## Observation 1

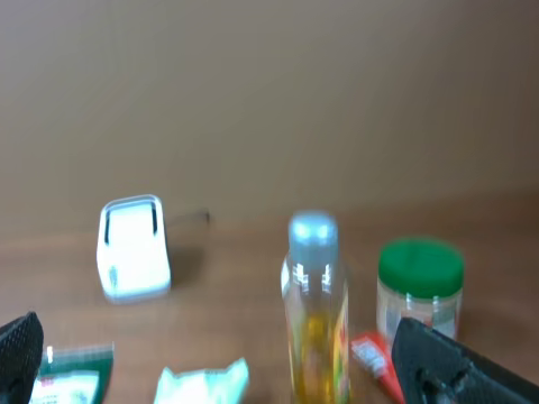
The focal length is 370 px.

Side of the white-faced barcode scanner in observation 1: left.
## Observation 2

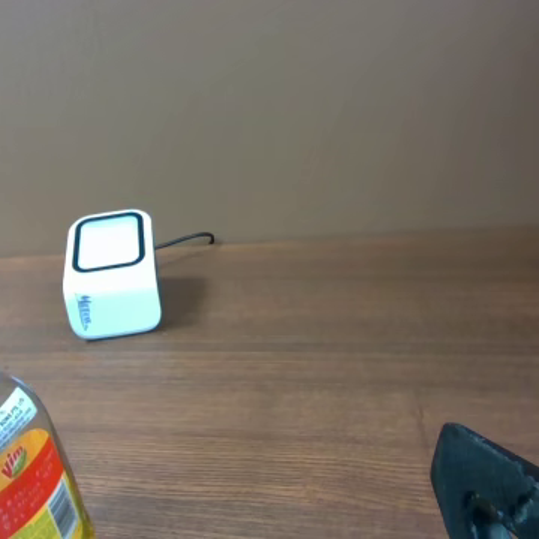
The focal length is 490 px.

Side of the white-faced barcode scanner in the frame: left.
